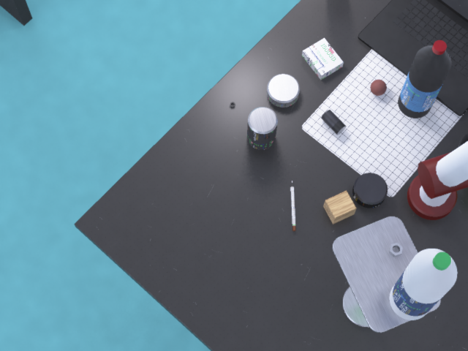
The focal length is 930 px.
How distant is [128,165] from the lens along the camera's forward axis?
127.17 inches

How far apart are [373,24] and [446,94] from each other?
276 millimetres

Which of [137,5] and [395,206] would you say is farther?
[137,5]

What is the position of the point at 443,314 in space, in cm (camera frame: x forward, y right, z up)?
(223.1, 50.5, -33.4)

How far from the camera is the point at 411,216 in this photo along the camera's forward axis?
2318 millimetres

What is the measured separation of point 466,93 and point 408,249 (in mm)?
627

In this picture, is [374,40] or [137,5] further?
[137,5]

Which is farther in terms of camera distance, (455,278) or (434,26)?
(434,26)

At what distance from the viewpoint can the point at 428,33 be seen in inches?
97.90

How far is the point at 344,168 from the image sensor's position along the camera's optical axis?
7.747ft

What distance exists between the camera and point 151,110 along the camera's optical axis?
3.31 meters

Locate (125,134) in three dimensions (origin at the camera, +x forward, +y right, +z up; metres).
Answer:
(3.271, -0.384, 0.143)

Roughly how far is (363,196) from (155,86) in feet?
4.14

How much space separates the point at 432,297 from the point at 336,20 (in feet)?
3.34

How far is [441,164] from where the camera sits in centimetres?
209.2

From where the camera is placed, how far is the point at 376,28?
2.49 metres

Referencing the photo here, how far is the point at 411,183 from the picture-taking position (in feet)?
7.60
